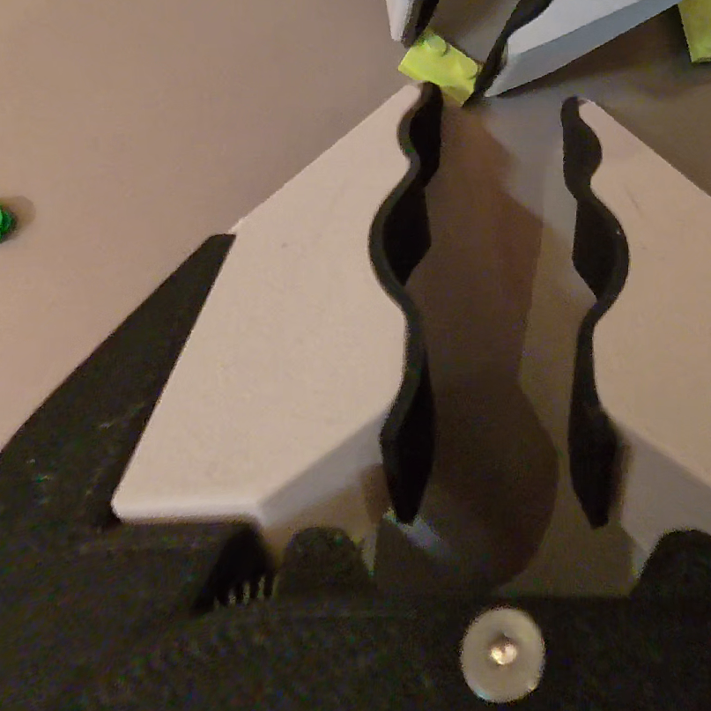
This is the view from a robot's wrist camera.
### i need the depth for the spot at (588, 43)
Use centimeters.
The depth is 11.2 cm.

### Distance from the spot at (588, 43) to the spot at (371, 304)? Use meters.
Just about 0.066 m.

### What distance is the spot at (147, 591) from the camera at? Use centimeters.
Close to 6.9 cm.

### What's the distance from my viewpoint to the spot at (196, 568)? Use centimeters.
The depth is 6.9 cm.

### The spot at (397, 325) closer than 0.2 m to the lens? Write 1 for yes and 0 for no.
1

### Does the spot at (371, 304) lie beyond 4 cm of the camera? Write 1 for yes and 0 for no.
1

